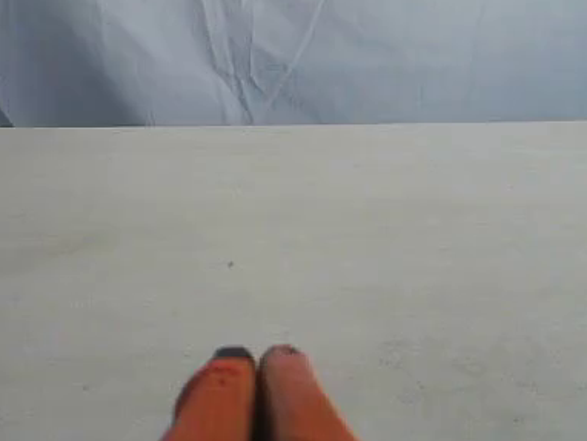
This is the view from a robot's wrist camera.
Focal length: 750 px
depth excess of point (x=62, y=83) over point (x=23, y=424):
36.9 cm
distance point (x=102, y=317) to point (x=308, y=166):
24.0 cm
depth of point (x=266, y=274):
46.8 cm
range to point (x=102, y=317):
42.1 cm
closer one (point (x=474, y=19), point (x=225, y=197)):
point (x=225, y=197)
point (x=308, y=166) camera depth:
60.6 cm
